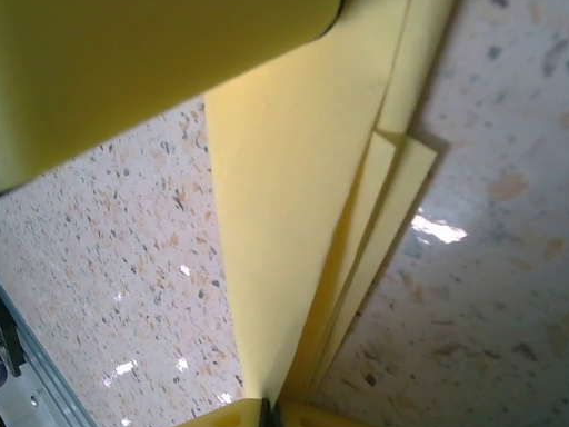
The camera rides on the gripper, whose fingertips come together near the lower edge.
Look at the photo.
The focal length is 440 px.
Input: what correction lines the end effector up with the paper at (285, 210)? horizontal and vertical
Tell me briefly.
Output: Go 0.1 inches to the right and 1.9 inches up.
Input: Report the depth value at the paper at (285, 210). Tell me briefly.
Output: It's roughly 2.8 inches from the lens.
